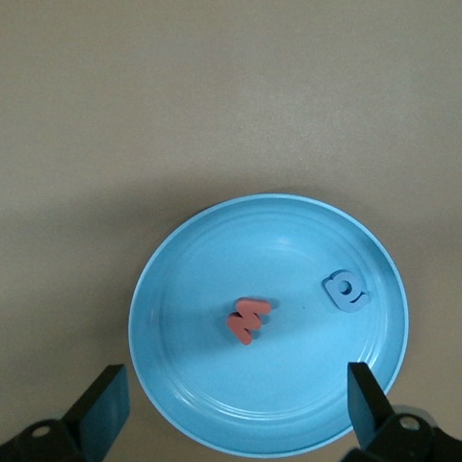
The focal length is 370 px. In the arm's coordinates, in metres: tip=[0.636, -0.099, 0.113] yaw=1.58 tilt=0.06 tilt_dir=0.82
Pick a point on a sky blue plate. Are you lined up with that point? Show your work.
Sky blue plate: at (264, 398)
Going straight down, the gripper lands at: (240, 290)
Offset right in the picture: about 0.017 m
Offset up in the picture: about -0.088 m
Picture right, in the arm's axes = (cos(yaw), sin(yaw)) = (cos(1.58), sin(1.58)) = (-0.009, 1.000)
Picture up, in the arm's axes = (-sin(yaw), cos(yaw)) = (-1.000, -0.009)
Move = offset right * picture right + offset up * picture up = 0.017 * (-0.009, 1.000) + (-0.088) * (-1.000, -0.009) = (0.088, 0.018) m
Target = tip + move = (0.636, -0.099) + (0.088, 0.018) = (0.724, -0.081) m
Length of the move = sqrt(0.088^2 + 0.018^2) = 0.090 m
Lined up (within 0.02 m)? 0.090 >= 0.02, so no
